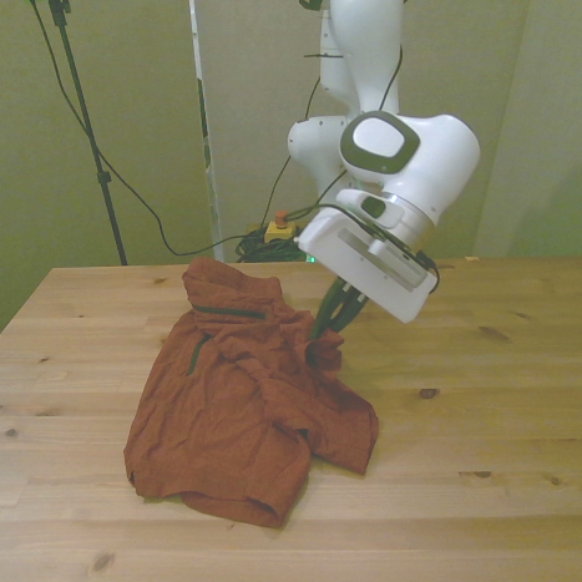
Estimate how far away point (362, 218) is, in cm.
61.4
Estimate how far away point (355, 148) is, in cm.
64.3
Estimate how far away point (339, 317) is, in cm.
66.0
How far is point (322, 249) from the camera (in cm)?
62.1
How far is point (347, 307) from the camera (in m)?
0.658
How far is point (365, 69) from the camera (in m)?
0.753
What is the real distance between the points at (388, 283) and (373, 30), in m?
0.367
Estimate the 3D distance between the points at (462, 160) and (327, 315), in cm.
26.0
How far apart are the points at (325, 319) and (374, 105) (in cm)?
36.4
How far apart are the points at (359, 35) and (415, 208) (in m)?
0.290
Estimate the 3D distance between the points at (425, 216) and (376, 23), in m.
0.301
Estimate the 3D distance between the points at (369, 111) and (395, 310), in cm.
27.1
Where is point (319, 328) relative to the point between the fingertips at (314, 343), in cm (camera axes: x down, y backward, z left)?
-2.1, 1.5, -0.5
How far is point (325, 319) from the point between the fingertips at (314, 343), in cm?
4.0
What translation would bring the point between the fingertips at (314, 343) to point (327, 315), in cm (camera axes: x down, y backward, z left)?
-3.8, 1.8, -1.5
